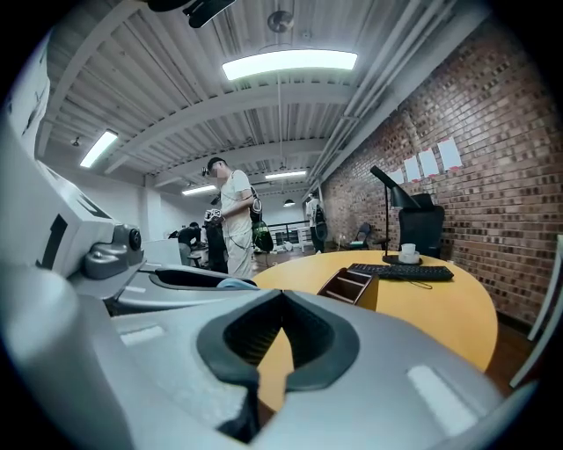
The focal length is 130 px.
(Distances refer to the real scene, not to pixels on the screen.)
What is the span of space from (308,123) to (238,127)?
57.42 inches

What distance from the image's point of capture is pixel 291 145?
2.992m

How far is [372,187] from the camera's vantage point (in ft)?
7.155

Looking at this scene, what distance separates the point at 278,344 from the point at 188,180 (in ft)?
16.923

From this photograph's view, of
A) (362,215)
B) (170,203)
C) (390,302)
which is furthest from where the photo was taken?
(170,203)

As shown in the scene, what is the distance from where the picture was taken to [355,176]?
2687mm

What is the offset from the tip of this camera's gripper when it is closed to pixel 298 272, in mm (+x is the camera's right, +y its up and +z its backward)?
(96, -214, -602)

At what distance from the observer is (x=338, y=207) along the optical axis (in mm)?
3900

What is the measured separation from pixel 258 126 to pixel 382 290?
10.226 feet

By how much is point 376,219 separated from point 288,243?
3.043 metres

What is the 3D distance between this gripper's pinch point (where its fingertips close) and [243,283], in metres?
0.029

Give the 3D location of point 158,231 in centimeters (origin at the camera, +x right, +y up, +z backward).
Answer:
(-388.7, -24.0, -327.1)

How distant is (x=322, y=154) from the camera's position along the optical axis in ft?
9.955

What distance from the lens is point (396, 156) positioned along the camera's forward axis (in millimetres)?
1452

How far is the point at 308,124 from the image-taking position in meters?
2.425

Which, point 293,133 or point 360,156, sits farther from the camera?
point 293,133

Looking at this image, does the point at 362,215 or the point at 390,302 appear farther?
the point at 362,215

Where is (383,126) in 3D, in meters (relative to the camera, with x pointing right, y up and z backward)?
(1.595, 1.543, -1.495)

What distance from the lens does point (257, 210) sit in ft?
3.658

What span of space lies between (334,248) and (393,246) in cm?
225.2

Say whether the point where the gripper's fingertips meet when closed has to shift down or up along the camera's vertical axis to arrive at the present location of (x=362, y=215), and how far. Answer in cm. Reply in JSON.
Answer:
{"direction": "up", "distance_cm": 23.2}

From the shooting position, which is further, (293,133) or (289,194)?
(289,194)

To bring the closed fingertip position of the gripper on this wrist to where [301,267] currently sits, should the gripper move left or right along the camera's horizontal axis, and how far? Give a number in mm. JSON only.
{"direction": "right", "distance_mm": 119}

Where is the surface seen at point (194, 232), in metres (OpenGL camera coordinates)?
(-1.677, -0.163, -2.268)

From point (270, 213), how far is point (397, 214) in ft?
13.712

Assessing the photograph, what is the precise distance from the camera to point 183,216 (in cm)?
473.1

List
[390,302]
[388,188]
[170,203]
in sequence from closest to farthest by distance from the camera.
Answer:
[390,302], [388,188], [170,203]
